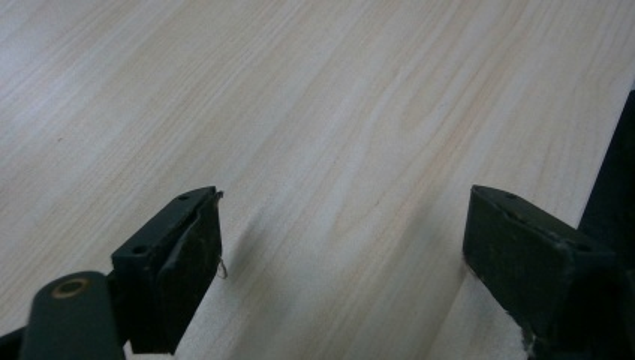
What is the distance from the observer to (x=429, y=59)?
0.140 meters

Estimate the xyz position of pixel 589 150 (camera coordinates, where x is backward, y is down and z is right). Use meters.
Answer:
(-0.121, -0.011, 0.102)

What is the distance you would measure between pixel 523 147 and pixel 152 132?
0.149 metres

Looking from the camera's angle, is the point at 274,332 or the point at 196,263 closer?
the point at 196,263

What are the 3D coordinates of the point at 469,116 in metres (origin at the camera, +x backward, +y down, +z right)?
(-0.129, -0.026, 0.061)

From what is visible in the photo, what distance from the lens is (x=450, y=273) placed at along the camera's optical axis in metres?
0.110

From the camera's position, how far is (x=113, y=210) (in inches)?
4.91

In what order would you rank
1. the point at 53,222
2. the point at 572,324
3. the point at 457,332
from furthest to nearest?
the point at 53,222 > the point at 457,332 > the point at 572,324

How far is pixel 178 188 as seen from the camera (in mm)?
127

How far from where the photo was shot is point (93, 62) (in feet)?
0.493

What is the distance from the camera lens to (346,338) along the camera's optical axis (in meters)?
0.105

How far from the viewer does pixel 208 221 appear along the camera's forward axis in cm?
8.6

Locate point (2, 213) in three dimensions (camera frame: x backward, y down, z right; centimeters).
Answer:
(-12.7, 1.3, -12.4)

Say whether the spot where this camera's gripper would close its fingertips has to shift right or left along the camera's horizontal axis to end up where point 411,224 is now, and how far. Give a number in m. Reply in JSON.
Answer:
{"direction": "right", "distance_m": 0.024}

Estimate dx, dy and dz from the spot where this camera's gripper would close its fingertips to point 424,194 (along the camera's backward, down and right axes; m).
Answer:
(-0.006, -0.002, 0.030)

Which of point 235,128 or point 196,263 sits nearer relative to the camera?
point 196,263

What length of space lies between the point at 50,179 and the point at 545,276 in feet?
0.554

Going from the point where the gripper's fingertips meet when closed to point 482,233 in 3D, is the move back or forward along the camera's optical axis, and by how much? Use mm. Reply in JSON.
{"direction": "back", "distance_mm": 29}

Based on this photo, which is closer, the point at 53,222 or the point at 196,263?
the point at 196,263

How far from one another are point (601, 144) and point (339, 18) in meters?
0.119

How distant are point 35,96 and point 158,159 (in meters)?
0.071

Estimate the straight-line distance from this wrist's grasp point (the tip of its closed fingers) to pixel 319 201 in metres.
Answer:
0.012

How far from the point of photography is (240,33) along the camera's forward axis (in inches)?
5.95

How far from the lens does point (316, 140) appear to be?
0.130m

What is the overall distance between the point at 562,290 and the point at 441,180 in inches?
2.51

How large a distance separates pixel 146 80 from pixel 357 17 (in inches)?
3.95

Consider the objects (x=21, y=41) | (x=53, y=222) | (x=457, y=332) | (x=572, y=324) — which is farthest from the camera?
(x=21, y=41)
